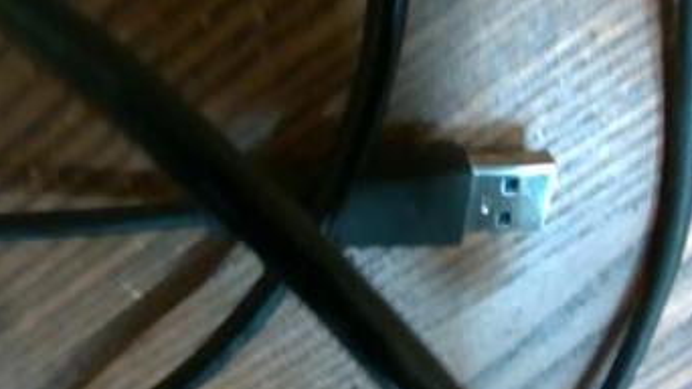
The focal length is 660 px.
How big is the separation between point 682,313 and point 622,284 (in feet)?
0.051

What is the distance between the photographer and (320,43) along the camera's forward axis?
88mm

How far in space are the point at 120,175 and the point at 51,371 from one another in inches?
1.59

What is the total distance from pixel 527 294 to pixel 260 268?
0.151 ft

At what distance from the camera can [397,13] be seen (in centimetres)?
8.7

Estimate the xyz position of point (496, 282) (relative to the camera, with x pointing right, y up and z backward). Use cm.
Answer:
(2.5, -1.5, -11.2)

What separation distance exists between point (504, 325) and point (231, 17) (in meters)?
0.070

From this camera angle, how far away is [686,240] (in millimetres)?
113

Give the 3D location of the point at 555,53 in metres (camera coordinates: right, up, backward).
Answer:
(0.029, 0.019, -0.093)

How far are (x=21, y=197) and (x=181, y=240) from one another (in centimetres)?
2.4

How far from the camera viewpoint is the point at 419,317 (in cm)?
11.3

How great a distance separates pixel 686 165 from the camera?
104 millimetres

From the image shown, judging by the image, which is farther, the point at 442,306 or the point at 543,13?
the point at 442,306

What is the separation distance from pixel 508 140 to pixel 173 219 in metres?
0.051

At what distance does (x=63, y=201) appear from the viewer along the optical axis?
9.4 cm

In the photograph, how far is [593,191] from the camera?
0.105 m

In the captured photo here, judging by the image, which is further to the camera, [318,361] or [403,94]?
[318,361]

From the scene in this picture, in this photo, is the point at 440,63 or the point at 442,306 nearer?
the point at 440,63

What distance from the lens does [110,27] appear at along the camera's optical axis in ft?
0.273

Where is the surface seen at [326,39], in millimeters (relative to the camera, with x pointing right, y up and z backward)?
(-3, 20, -88)

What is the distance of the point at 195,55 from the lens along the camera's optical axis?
86 mm
